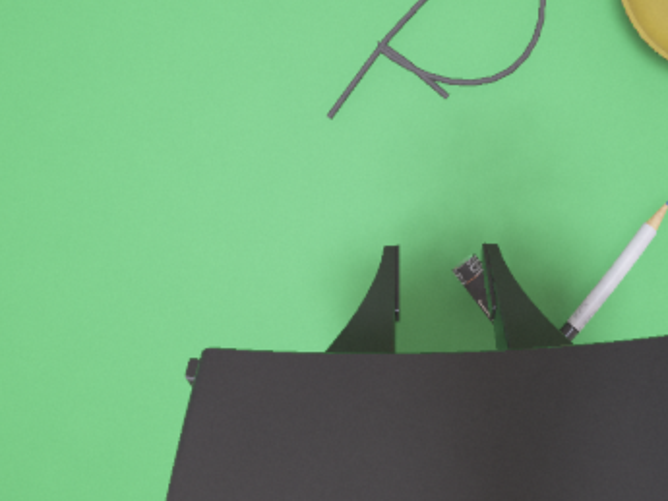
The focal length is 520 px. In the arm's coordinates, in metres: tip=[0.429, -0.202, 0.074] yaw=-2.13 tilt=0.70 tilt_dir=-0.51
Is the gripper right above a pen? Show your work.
Pen: at (614, 275)
Where the gripper would land if lowered straight down: (434, 226)
Offset right in the picture ≈ 0.094 m
Offset up in the picture ≈ -0.027 m
Picture right, in the arm's axes = (cos(yaw), sin(yaw)) = (cos(-2.13), sin(-2.13)) = (-0.531, -0.848)
Picture up, in the arm's axes = (-sin(yaw), cos(yaw)) = (0.848, -0.531)
Move = offset right × picture right + offset up × picture up = 0.094 × (-0.531, -0.848) + (-0.027) × (0.848, -0.531) = (-0.073, -0.065) m
Goal = tip + move = (0.429, -0.202) + (-0.073, -0.065) = (0.356, -0.267) m
Length of the move = √((-0.073)² + (-0.065)²) = 0.098 m
Lined up (within 0.02 m)? 0.098 ≥ 0.02, so no
